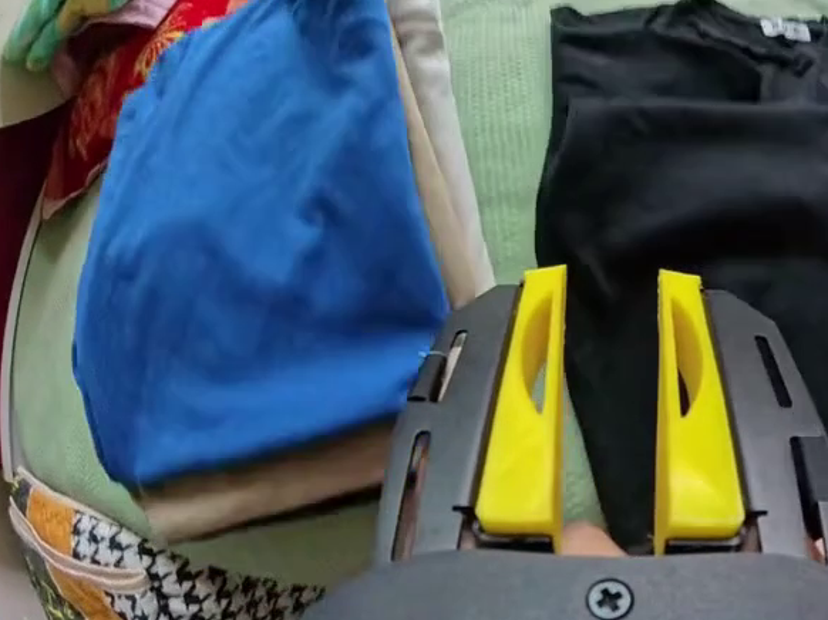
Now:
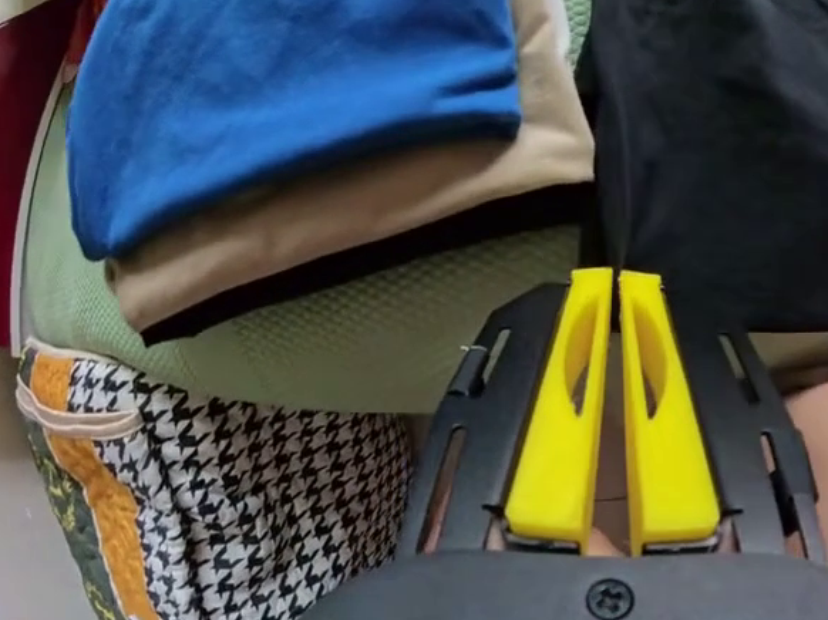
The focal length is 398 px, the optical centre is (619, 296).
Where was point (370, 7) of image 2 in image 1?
[330, 304]
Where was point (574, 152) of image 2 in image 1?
hidden
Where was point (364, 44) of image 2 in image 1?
[332, 337]
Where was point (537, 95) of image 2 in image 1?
hidden
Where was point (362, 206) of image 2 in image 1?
[350, 468]
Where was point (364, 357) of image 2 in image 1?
[357, 554]
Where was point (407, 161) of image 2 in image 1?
[380, 435]
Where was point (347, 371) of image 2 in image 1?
[343, 562]
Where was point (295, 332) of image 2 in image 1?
[296, 532]
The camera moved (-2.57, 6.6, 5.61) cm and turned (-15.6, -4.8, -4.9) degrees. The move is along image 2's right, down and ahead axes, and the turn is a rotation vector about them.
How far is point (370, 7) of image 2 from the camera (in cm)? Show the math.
Same point in image 1: (330, 304)
Lens distortion: too large to triangulate
Estimated depth ≈ 12.5 cm
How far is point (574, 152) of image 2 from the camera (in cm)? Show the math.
Same point in image 1: hidden, so can't triangulate
Estimated depth ≈ 17.1 cm
